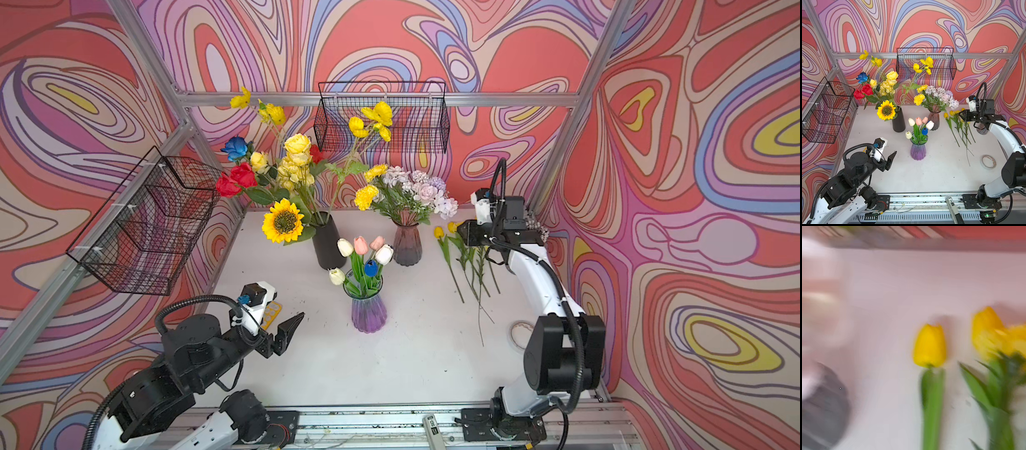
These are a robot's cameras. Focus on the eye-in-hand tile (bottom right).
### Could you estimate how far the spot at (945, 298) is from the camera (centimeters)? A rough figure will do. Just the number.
40

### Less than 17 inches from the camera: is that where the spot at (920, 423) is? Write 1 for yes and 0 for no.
1

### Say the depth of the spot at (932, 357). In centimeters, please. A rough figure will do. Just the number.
33

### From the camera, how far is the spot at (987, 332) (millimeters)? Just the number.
307

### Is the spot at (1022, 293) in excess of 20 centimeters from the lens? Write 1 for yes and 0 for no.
1

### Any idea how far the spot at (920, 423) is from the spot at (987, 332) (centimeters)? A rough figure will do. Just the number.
11

